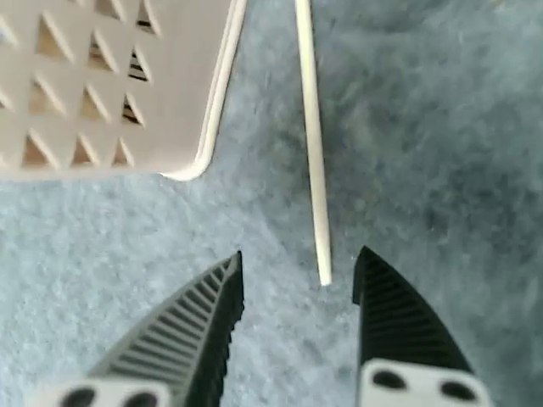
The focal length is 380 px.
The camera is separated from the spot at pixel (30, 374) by 9.7 in.
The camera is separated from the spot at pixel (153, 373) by 3.1 in.
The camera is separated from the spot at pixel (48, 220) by 8.7 in.
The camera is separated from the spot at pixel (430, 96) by 4.8 in.
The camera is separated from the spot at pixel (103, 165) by 4.9 in.
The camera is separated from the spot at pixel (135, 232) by 7.3 in.
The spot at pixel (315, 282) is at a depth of 5.8 in.
